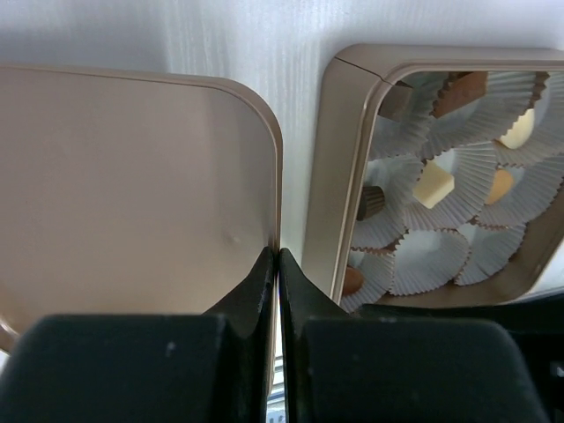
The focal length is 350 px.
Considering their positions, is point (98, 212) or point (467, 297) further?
point (467, 297)

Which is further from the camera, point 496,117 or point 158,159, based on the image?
point 496,117

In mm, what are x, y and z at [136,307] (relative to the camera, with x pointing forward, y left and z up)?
(204, 87, -56)

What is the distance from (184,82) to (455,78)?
15.5 cm

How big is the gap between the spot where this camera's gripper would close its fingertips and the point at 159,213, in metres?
0.062

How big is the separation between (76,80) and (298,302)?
129 millimetres

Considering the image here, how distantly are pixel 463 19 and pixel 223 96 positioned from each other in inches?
6.39

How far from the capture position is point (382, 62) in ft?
0.530

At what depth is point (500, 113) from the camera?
218 mm

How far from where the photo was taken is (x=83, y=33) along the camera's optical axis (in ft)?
0.514

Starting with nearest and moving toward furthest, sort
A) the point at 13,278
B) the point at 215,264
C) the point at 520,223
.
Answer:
the point at 215,264, the point at 13,278, the point at 520,223

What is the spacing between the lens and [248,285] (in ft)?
0.328

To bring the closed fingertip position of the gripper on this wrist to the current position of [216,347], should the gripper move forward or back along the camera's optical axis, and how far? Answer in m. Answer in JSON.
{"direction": "back", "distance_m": 0.116}

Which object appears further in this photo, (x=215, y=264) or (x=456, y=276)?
(x=456, y=276)

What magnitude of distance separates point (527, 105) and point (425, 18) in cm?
8.4

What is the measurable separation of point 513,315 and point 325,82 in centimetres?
15.4

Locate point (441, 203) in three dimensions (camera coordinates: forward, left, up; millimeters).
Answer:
(252, -115, 8)

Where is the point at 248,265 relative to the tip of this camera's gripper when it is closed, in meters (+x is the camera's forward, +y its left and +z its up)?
(0.022, 0.014, -0.008)

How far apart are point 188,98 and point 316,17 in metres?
0.091

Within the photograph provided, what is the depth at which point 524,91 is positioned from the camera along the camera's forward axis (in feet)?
0.698

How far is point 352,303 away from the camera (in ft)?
0.889

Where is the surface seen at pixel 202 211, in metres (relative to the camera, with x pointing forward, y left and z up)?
(0.163, 0.038, 0.001)

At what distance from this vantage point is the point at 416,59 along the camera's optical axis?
6.07 inches

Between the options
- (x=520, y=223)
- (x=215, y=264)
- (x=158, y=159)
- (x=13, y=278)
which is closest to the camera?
(x=158, y=159)

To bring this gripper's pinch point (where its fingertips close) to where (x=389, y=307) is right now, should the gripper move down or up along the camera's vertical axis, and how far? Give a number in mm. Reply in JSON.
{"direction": "down", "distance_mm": 55}

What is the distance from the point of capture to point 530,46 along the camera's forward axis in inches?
8.91

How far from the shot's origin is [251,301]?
3.48 inches
